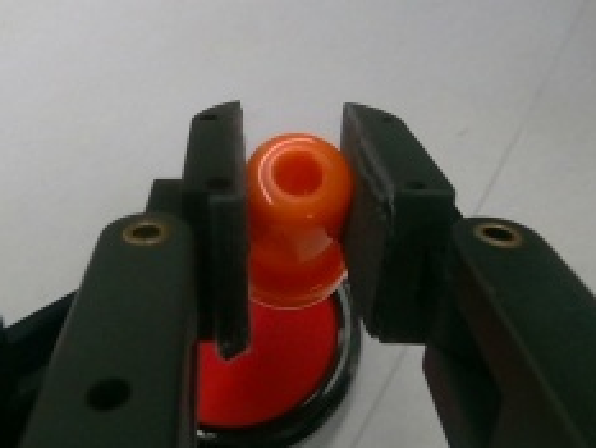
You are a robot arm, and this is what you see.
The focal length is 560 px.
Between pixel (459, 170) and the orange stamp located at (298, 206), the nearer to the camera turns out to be the orange stamp located at (298, 206).
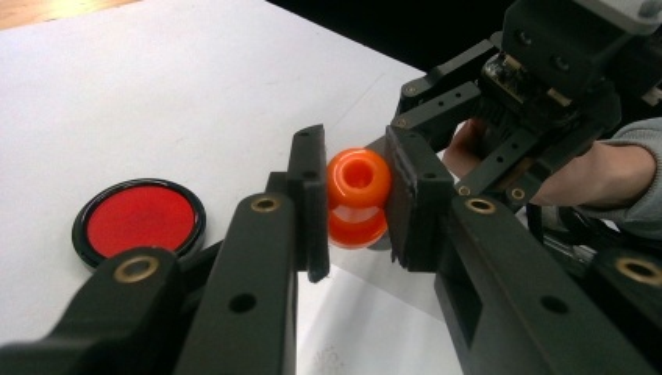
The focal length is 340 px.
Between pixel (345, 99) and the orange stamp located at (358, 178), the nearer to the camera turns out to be the orange stamp located at (358, 178).
